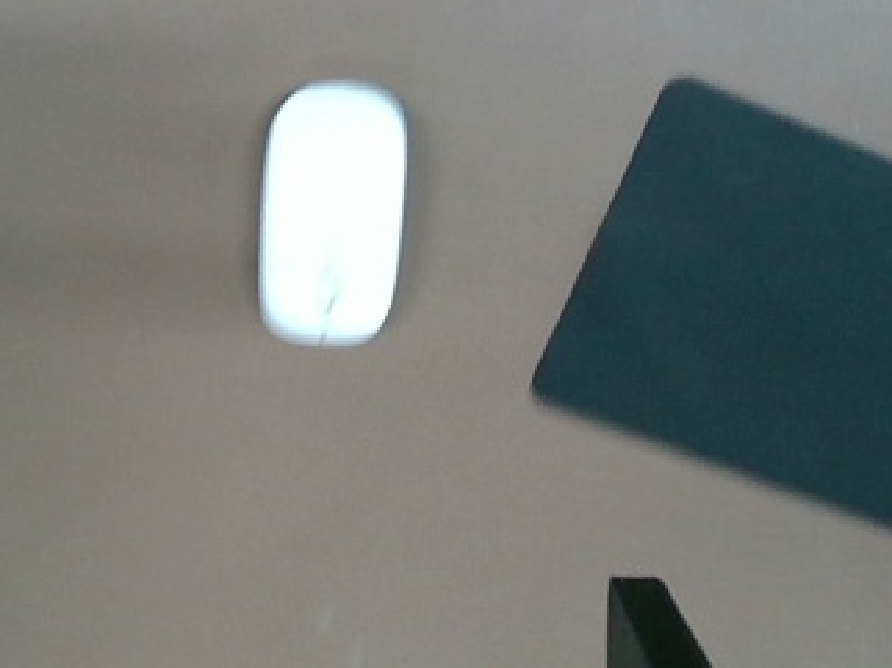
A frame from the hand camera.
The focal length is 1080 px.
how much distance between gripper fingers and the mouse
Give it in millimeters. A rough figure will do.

305

